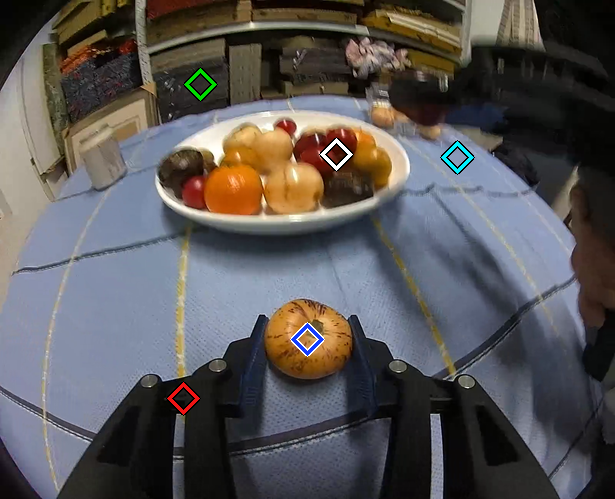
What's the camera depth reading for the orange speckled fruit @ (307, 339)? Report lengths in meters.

From the lens, the orange speckled fruit @ (307, 339) is about 0.10m away.

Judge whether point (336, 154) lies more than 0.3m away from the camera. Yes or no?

no

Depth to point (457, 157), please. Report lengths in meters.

The distance between the lens and point (457, 157) is 0.32m.

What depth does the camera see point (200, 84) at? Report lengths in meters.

From the viewpoint of this photo, point (200, 84) is 0.86m away.

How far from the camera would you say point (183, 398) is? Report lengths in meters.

Looking through the camera, point (183, 398) is about 0.06m away.

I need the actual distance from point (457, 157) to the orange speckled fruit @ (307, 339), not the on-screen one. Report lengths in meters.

The segment joining point (457, 157) and the orange speckled fruit @ (307, 339) has a length of 0.40m.

